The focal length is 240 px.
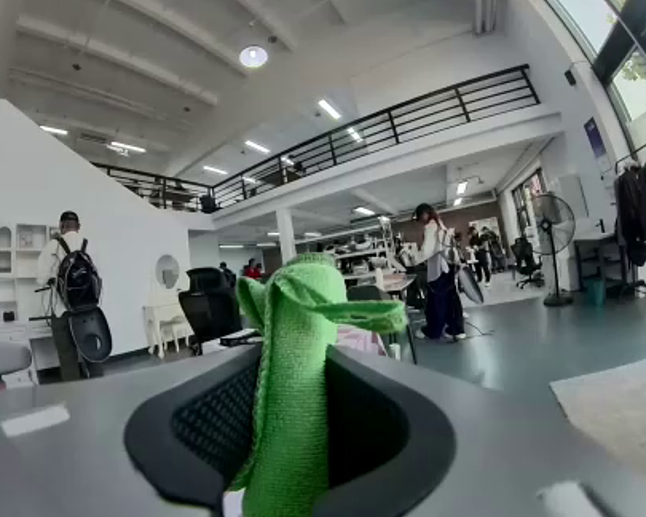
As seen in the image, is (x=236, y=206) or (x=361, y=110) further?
(x=236, y=206)

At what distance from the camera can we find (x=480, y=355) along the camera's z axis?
2168 millimetres

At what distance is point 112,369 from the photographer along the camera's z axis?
2.27 metres

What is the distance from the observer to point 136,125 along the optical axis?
489.0 centimetres

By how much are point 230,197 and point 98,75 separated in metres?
4.52

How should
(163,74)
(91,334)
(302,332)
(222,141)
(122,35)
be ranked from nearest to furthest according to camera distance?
(302,332)
(91,334)
(122,35)
(163,74)
(222,141)

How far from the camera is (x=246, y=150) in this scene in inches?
264.69

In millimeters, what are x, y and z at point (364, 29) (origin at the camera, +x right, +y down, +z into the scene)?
(998, -4734, 3727)

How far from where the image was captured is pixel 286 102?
489.2 cm

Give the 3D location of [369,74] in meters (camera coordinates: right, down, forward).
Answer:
(1.044, -3.772, 4.123)

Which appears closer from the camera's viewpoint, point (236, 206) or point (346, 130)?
point (346, 130)

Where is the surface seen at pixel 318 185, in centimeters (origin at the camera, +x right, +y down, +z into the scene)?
(-8.1, -140.5, 450.3)

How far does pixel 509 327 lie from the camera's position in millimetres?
2685

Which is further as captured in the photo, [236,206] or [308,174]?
[236,206]

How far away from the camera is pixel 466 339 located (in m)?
2.67

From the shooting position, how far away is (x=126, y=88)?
12.396 feet

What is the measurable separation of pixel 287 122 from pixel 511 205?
633.1 centimetres

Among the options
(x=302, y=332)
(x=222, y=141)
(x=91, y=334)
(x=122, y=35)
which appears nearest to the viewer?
(x=302, y=332)

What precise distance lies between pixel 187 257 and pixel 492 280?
7065 millimetres

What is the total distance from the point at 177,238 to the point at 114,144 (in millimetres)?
4619

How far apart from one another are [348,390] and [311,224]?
6388 millimetres

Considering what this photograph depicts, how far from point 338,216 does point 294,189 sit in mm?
1918

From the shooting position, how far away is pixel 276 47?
4.19 metres
